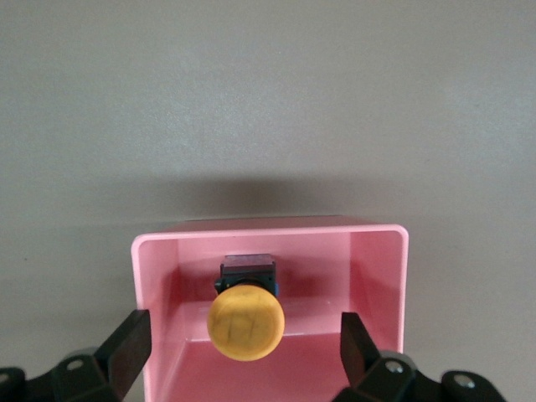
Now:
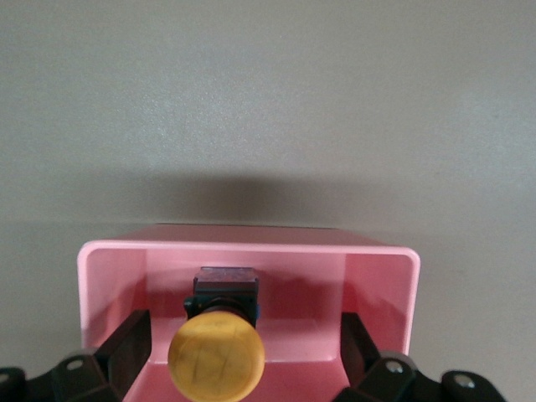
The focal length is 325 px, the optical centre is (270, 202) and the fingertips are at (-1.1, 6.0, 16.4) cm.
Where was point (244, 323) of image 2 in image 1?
[266, 293]
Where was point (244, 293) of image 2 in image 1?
[264, 273]
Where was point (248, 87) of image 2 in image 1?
[255, 98]
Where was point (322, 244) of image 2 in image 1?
[324, 226]
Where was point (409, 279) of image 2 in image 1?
[400, 252]
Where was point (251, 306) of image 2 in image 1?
[270, 282]
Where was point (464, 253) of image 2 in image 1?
[457, 229]
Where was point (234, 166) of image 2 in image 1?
[247, 167]
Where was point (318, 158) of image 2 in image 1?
[320, 155]
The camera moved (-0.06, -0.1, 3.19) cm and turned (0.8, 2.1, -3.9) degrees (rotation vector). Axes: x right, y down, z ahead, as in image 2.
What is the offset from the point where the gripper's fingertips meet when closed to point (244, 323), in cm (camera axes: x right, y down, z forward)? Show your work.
Same point in image 1: (266, 293)
Lens distortion: small
With the camera's turn undone = (266, 293) rotated by (-0.8, -2.1, 3.9) degrees = (248, 297)
Parallax in y = 297 - 323 = -26 px
Pixels from centre = 297 - 202 = 95 px
Depth = (focal length * move down - pixels from centre * move ahead) / parallax = (325 * (-0.1) - 95 * 3.19) / (-26) = (-32.5 - 303.05) / (-26) = -335.55 / (-26) = 12.9 cm
Right of the camera = (x - centre x) * depth / focal length = (244 - 270) * 12.9 / 325 = -1.0 cm
Down from the camera = (y - centre y) * depth / focal length = (323 - 202) * 12.9 / 325 = 4.8 cm
From the fingertips = (right, down, depth) - fingertips = (-1.0, 4.8, 12.9) - (-1.1, 6.0, 16.4) = (0.1, -1.2, -3.5) cm
Is that point where the fingertips would close? maybe
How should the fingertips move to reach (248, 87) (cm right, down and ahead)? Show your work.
Same point in image 1: (255, 98)
Lens distortion: small
With the camera's turn undone = (255, 98) rotated by (-0.8, -2.1, 3.9) degrees = (250, 102)
Parallax in y = 102 - 87 = 15 px
Pixels from centre = 102 - 202 = -100 px
Depth = (focal length * move down - pixels from centre * move ahead) / parallax = (325 * (-0.1) - (-100) * 3.19) / 15 = (-32.5 - (-319)) / 15 = 286.5 / 15 = 19.1 cm
Right of the camera = (x - centre x) * depth / focal length = (248 - 270) * 19.1 / 325 = -1.3 cm
Down from the camera = (y - centre y) * depth / focal length = (87 - 202) * 19.1 / 325 = -6.8 cm
From the fingertips = (right, down, depth) - fingertips = (-1.3, -6.8, 19.1) - (-1.1, 6.0, 16.4) = (-0.2, -12.8, 2.7) cm
Is that point where the fingertips would close? no
